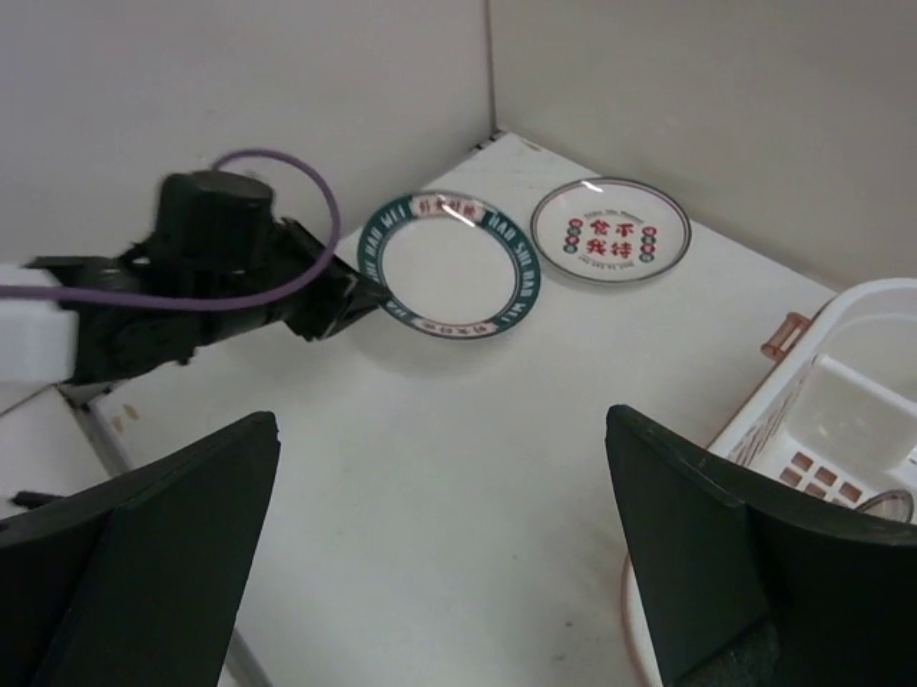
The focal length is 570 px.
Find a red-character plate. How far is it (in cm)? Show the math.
Location: (603, 229)
Opposite edges: (531, 225), (690, 237)
Size in pixels = sqrt((690 - 531)**2 + (237 - 225)**2) = 159 px
Real size ~ 20.0 cm
Distance = focal length * real size / size in pixels = 570 * 20.0 / 159 = 71.7 cm
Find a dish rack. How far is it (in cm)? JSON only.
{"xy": [826, 425], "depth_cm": 49.6}
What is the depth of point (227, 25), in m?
0.567
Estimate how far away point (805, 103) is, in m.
0.558
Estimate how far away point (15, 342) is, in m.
0.300
